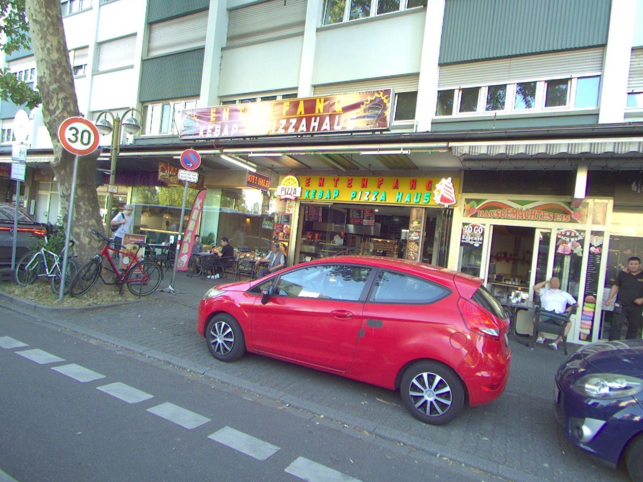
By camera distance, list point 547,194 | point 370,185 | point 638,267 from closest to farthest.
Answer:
point 638,267, point 547,194, point 370,185

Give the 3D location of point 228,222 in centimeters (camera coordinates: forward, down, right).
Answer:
(1348, -60, -320)

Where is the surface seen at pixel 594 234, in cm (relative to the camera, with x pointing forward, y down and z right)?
(805, -12, 538)

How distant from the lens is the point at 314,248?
14.9 metres

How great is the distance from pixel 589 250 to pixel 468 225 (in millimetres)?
2311

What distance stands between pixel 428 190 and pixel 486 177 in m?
1.25

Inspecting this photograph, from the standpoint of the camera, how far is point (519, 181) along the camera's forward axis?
873 centimetres

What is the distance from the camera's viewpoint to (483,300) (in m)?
3.89

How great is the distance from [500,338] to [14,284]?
827 centimetres

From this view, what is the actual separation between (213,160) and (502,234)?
9322mm

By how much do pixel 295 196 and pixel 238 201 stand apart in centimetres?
345

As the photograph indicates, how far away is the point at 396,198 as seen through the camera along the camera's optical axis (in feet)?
32.5

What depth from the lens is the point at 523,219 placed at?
870 cm

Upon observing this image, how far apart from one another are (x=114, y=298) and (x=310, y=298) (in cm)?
462

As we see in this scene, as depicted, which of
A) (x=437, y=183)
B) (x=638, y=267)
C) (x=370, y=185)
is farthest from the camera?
(x=370, y=185)

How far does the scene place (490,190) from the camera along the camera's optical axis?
9.01 metres

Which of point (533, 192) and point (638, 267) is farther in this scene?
point (533, 192)

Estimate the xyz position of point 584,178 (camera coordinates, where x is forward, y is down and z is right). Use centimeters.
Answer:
(702, -102, 450)

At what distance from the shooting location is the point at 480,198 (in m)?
9.10

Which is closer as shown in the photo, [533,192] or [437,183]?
[533,192]

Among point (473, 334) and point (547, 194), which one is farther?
point (547, 194)

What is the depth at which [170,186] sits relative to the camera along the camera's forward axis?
45.2 feet

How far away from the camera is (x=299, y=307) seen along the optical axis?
14.3 ft
